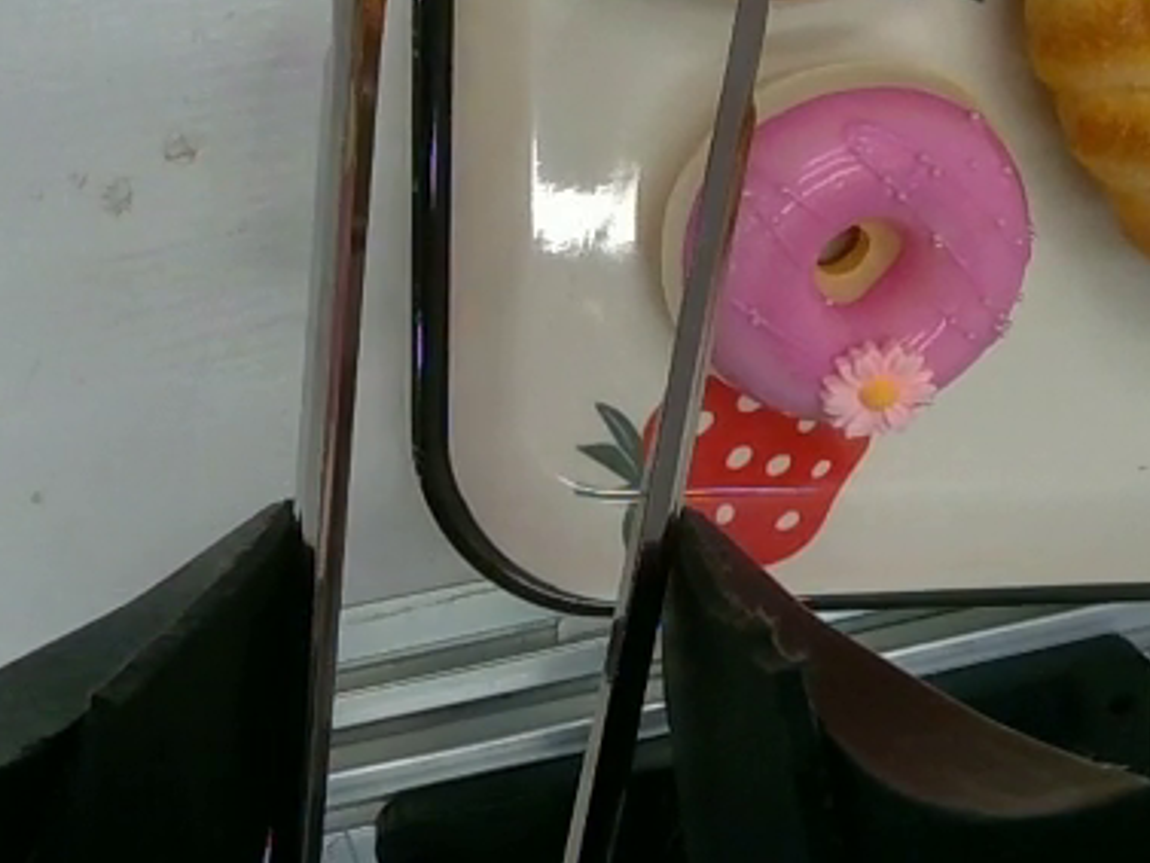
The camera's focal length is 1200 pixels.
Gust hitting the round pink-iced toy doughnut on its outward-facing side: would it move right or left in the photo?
left
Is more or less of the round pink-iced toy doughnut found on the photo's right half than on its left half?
more
